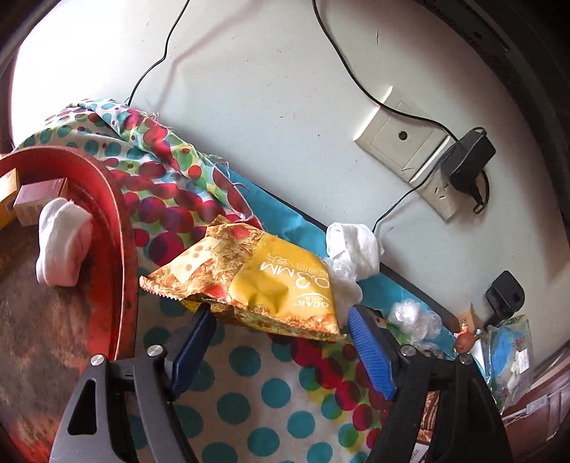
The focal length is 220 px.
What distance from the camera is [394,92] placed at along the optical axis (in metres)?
0.17

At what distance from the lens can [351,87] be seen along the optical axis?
184 millimetres

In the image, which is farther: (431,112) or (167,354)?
(431,112)

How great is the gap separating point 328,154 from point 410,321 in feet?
0.73

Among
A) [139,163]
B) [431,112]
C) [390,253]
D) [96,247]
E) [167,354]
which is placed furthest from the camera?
[390,253]

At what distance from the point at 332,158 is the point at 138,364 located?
26.5 cm

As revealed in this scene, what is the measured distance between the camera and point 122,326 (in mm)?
88

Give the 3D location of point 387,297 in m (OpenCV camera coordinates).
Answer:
(0.137, 0.067, 0.254)

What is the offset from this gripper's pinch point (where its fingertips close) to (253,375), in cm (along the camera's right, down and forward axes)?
(-2.0, 6.0, 0.8)

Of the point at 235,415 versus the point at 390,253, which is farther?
the point at 390,253

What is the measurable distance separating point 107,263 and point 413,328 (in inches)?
12.56

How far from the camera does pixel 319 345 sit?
0.18 meters

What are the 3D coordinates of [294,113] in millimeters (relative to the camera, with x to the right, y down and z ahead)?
(15, -154, 222)

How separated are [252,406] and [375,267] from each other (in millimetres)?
198

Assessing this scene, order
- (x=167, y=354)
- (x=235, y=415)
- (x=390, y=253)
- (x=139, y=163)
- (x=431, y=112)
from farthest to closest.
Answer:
(x=390, y=253) > (x=139, y=163) > (x=431, y=112) > (x=235, y=415) > (x=167, y=354)

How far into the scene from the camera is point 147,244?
16.2cm

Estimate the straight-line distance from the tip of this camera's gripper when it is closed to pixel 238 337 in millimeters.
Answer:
52

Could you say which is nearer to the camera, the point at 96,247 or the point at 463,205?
the point at 96,247

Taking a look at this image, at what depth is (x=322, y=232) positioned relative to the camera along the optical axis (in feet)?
0.89

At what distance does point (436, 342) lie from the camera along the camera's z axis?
9.42 inches

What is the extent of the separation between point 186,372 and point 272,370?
9.8cm

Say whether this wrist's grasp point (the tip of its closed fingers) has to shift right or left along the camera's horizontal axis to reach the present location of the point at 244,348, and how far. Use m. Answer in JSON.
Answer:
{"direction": "left", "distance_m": 0.027}

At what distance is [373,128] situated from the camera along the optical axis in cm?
20.2

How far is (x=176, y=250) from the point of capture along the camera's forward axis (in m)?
0.17

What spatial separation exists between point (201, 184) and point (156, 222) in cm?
7.0

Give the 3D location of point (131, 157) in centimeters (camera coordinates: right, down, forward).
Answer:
(-18.8, -11.0, 21.2)

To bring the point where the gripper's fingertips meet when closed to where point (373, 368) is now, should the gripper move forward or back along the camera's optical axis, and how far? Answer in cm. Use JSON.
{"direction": "back", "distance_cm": 5.6}
